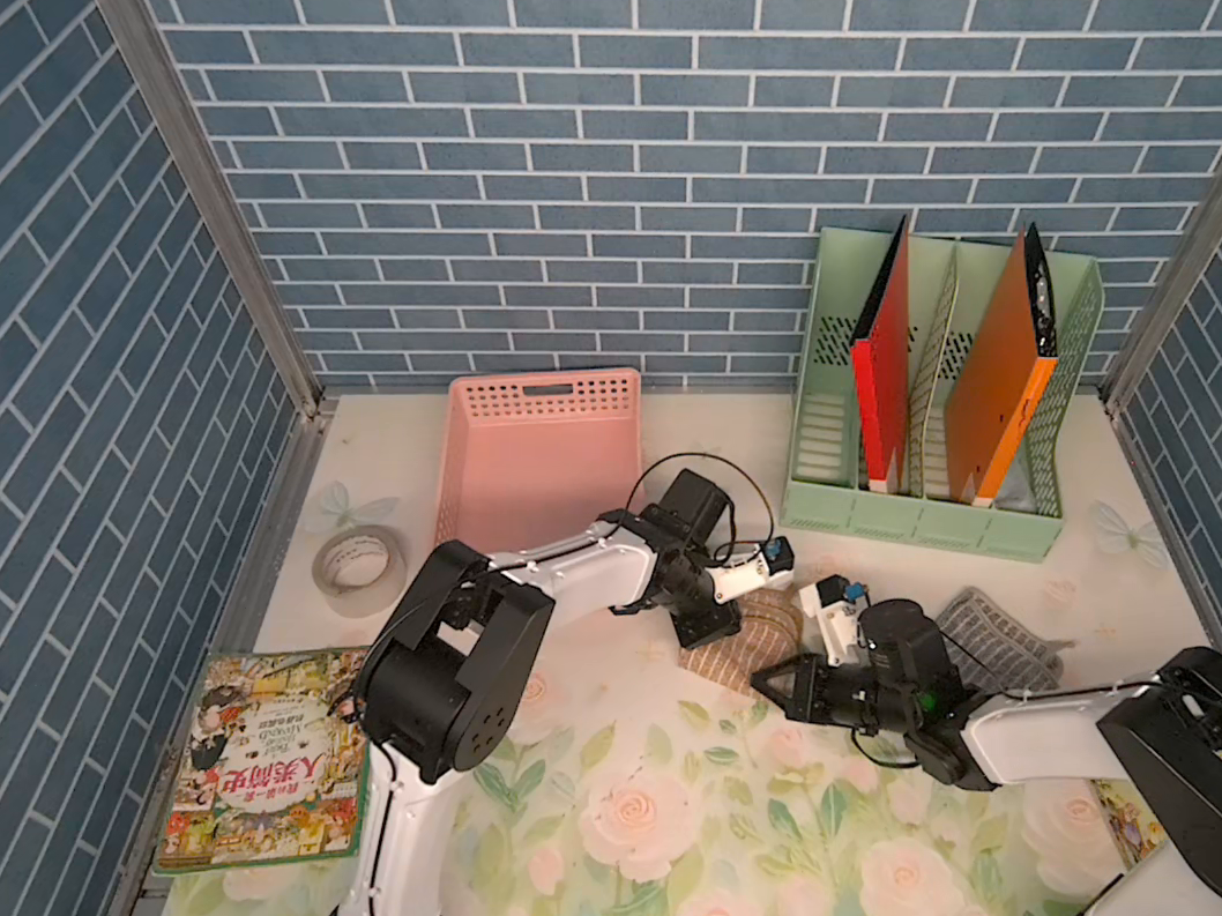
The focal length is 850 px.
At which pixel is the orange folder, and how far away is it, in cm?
(997, 391), 86.5 cm
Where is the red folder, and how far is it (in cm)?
(880, 343), 88.8 cm
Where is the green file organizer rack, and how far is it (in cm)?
(951, 284), 105.1 cm
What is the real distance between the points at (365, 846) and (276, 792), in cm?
32.2
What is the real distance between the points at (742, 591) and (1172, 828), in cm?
46.0
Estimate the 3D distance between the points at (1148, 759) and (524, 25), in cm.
84.7
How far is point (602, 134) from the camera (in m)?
0.965
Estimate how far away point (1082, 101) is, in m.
0.943
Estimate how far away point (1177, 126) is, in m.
0.959
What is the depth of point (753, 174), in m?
1.000
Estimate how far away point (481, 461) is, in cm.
114.6
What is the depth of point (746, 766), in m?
0.888
